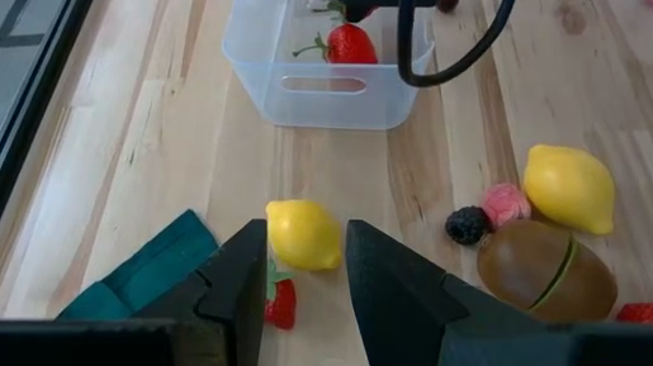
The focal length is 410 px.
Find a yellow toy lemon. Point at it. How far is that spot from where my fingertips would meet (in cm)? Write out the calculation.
Where the fingertips would meet: pixel (315, 241), depth ~ 11.0 cm
Yellow toy lemon: pixel (303, 227), depth ~ 26.1 cm
Ahead = object depth - fingertip depth = 26.1 - 11.0 = 15.1 cm
Right of the fingertips ~ 0.7 cm
Down from the fingertips ~ 1.8 cm
Distance = sqrt(ahead**2 + right**2 + down**2) = sqrt(15.1**2 + 0.7**2 + 1.8**2) = 15.2 cm
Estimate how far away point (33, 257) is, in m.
0.323
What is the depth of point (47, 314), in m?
0.299
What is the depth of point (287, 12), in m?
0.401
